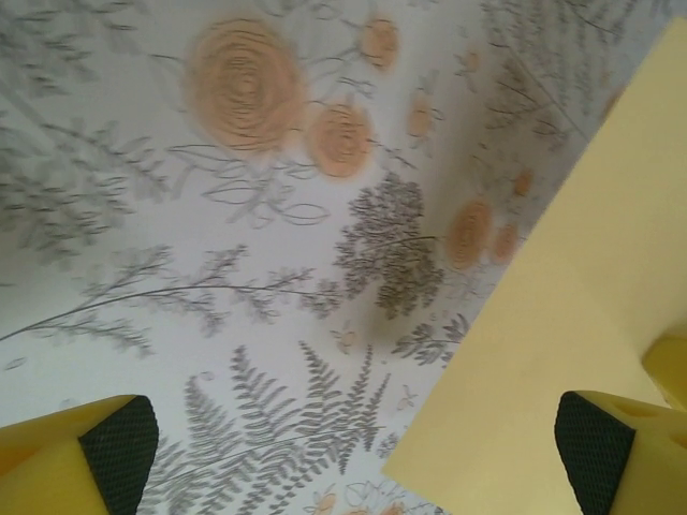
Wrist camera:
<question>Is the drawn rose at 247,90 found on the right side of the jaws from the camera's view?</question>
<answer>No</answer>
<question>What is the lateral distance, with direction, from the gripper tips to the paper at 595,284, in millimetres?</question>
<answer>90 mm to the right</answer>
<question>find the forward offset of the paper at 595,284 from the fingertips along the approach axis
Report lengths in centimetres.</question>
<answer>6.5 cm</answer>
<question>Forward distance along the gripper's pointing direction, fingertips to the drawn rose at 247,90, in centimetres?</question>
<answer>7.2 cm</answer>
